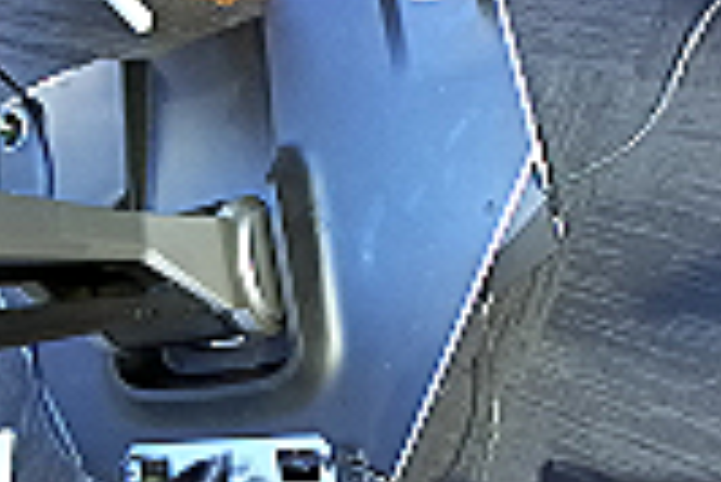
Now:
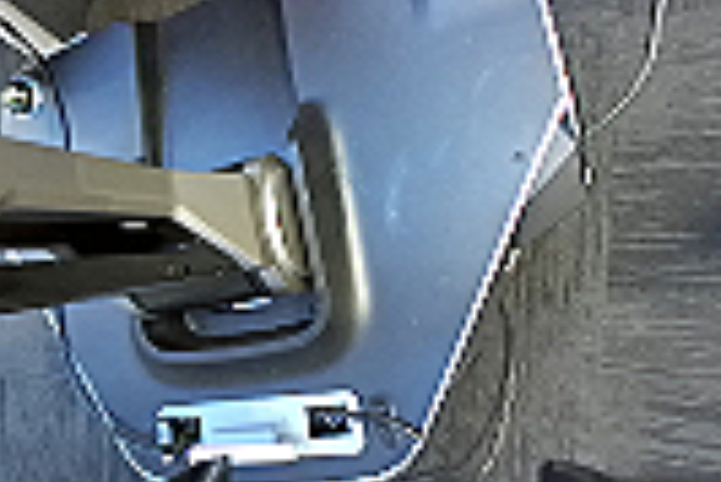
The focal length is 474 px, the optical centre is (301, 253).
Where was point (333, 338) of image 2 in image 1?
[306, 380]
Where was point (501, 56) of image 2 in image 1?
[473, 109]
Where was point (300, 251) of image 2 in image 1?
[274, 294]
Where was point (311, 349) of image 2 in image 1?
[285, 390]
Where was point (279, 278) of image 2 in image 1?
[252, 321]
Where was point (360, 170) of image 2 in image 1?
[337, 214]
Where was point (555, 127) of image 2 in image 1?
[528, 176]
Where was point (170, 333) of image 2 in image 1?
[145, 370]
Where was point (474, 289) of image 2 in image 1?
[447, 332]
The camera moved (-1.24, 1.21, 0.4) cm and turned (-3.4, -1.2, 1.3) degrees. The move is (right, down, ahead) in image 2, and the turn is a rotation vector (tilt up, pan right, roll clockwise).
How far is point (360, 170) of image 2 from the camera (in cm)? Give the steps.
Match in image 1: (337, 214)
Lens distortion: small
With the camera's turn undone = (337, 214) rotated by (3.4, 1.2, -1.3) degrees = (346, 184)
Disparity in x = 346 − 360 = -14 px
Pixels from centre = 346 − 301 = 45 px
Depth = (focal length × move right − pixels from centre × move ahead) / disparity = (474 × (-1.24) − 45 × 0.4) / (-14) = (-587.76 − 18) / (-14) = -605.76 / (-14) = 43.3 cm
